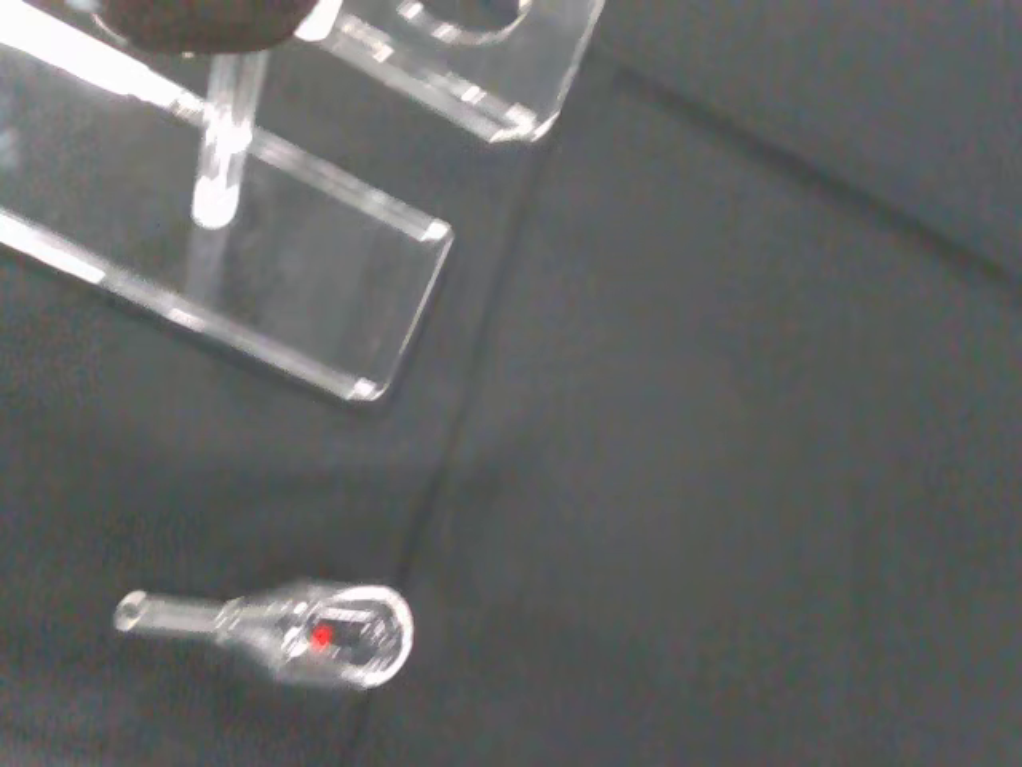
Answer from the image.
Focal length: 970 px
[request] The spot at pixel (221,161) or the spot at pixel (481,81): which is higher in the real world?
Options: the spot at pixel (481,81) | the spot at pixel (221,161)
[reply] the spot at pixel (481,81)
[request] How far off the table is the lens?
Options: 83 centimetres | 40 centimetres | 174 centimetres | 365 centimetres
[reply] 40 centimetres
